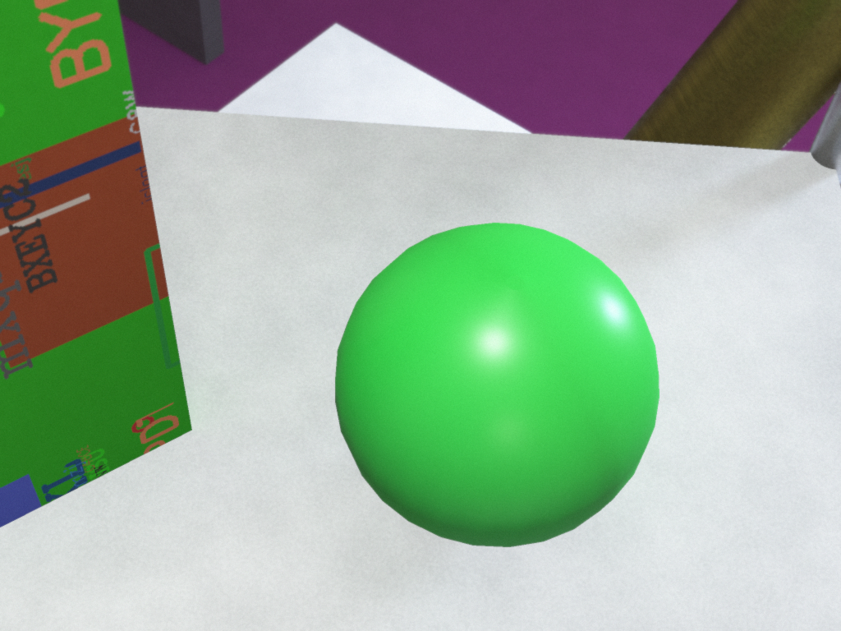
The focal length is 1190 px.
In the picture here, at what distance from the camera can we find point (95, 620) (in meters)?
0.268

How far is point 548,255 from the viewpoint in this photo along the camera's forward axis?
0.815 feet

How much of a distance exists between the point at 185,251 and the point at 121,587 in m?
0.101

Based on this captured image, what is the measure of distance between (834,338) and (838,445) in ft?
0.115

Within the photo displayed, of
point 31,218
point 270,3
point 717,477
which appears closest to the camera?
point 31,218

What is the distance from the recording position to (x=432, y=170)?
1.179ft

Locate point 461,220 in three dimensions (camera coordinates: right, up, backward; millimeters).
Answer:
(12, 28, -348)

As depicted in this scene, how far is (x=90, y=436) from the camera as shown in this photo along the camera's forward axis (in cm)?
27.5

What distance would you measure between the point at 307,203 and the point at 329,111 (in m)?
0.496

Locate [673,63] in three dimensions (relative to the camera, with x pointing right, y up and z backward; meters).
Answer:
(0.460, 0.457, -2.163)

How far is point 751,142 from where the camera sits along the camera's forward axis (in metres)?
0.470

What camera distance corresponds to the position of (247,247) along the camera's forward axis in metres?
0.337

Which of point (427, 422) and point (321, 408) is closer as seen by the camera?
point (427, 422)

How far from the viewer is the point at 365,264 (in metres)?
0.336

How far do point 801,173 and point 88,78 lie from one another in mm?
241

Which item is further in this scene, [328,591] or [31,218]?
[328,591]

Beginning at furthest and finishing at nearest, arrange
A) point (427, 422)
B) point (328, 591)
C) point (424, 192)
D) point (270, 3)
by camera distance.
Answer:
1. point (270, 3)
2. point (424, 192)
3. point (328, 591)
4. point (427, 422)

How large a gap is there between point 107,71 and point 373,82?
26.05 inches

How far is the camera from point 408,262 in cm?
25.4

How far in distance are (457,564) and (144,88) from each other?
187.8cm

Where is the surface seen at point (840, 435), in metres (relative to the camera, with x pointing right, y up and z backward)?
(0.109, -0.031, -0.311)

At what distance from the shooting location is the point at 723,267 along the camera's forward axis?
1.126ft

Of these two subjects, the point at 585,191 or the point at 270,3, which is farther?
the point at 270,3
